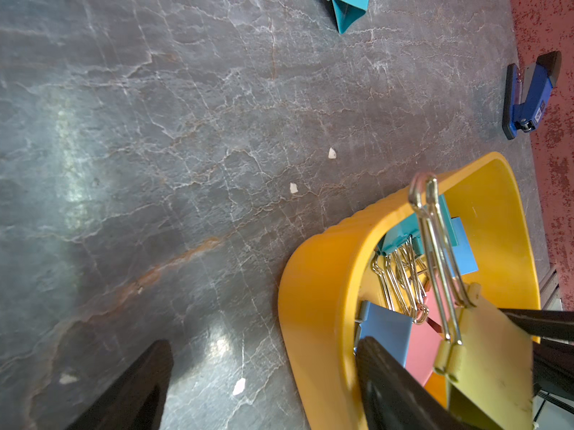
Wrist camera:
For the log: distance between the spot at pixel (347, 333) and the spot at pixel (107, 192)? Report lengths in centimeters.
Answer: That's roughly 12 centimeters.
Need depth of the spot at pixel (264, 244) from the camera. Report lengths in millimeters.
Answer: It's roughly 151 millimeters from the lens.
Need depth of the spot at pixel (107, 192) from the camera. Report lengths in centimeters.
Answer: Close to 10 centimeters.
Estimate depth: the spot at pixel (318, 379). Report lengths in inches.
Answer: Roughly 5 inches from the viewpoint.
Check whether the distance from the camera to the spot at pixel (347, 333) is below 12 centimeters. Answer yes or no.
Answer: yes
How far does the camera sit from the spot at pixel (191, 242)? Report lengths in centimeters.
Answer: I'd say 12 centimeters.
